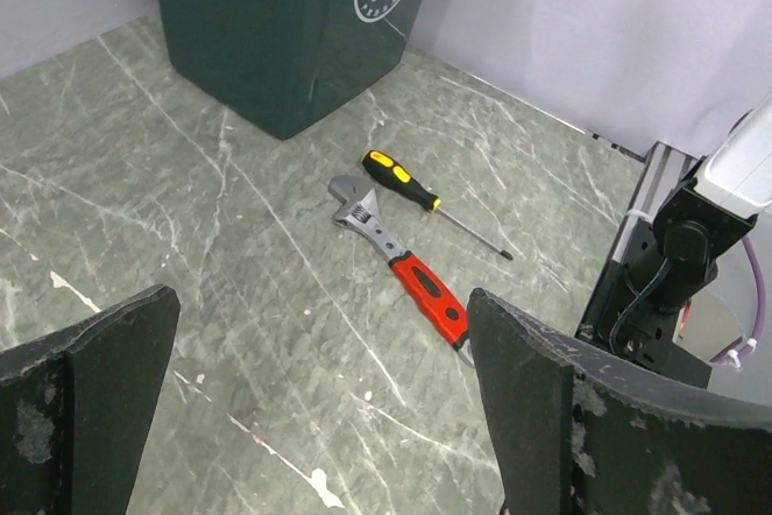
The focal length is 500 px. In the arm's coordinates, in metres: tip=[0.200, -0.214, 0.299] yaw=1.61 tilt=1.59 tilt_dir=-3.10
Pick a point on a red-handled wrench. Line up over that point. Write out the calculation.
Red-handled wrench: pixel (358, 217)
Spot straight below the gripper: (276, 510)
Gap right in the picture ≈ 0.059 m
Gap up in the picture ≈ 0.280 m
Picture right, in the arm's axes = (cos(yaw), sin(yaw)) = (cos(1.61), sin(1.61)) = (-0.039, 0.999)
Picture up, in the arm's axes = (-sin(yaw), cos(yaw)) = (-0.999, -0.039)
Move = gap right · picture right + gap up · picture up = 0.059 · (-0.039, 0.999) + 0.280 · (-0.999, -0.039) = (-0.282, 0.048) m
Goal = tip + move = (0.200, -0.214) + (-0.282, 0.048) = (-0.082, -0.166) m
Distance to move = √((-0.282)² + 0.048²) = 0.286 m
Lined up before moving (within 0.02 m)? 0.286 ≥ 0.02, so no
